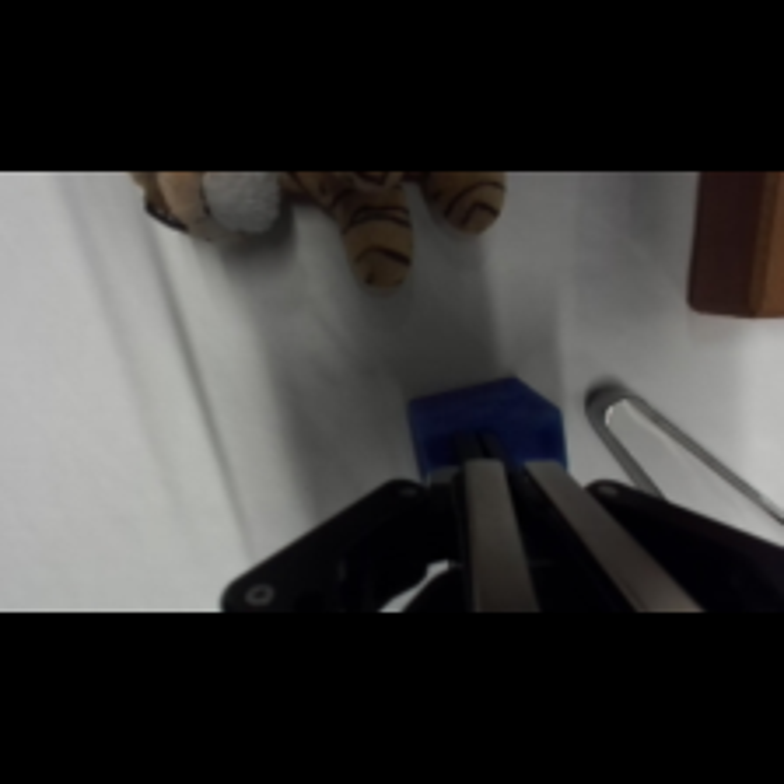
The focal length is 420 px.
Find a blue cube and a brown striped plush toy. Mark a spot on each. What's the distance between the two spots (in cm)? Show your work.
Blue cube: pixel (484, 425), depth ≈ 16.3 cm
Brown striped plush toy: pixel (376, 218), depth ≈ 16.3 cm
Difference across the image ≈ 9.0 cm
Depth difference = 16.3 - 16.3 = 0.0 cm
Total distance = √(difference across the image² + depth difference²) = √(9.0² + 0.0²) = 9.0 cm
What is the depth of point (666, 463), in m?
0.223
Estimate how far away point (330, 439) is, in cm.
21.4
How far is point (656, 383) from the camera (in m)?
0.212
